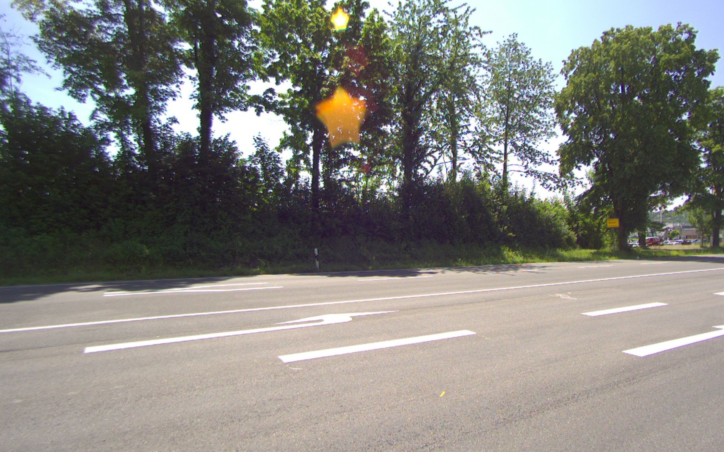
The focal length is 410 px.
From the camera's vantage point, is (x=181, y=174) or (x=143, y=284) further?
(x=181, y=174)

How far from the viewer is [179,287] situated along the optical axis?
33.2 feet

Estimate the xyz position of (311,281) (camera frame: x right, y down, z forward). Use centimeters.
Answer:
(-140, 149, 1153)

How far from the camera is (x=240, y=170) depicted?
806 inches

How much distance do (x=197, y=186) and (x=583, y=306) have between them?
15920mm

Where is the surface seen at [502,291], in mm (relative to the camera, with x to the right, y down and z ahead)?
(3521, 1584, 10238)

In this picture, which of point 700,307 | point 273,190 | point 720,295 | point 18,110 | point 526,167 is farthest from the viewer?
point 526,167

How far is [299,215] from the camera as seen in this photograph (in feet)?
69.3

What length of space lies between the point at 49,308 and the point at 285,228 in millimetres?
13800

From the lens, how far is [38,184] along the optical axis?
15.9m

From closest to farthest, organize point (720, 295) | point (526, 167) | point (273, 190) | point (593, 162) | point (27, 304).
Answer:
point (27, 304) → point (720, 295) → point (273, 190) → point (526, 167) → point (593, 162)

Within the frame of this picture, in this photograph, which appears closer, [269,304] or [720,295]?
[269,304]

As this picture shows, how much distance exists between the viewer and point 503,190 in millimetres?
30678

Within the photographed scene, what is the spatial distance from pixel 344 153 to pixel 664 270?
1588 cm

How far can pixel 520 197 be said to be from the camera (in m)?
32.6

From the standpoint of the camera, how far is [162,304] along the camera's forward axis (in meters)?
7.72

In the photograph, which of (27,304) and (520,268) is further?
(520,268)

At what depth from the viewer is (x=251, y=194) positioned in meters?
19.7

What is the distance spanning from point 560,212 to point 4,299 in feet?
131

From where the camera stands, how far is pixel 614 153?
31.6 meters

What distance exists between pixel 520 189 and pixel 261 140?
2062 centimetres

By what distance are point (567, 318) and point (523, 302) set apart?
147 cm

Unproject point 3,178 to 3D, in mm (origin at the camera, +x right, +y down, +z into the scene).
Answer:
(-13351, -1699, 15690)
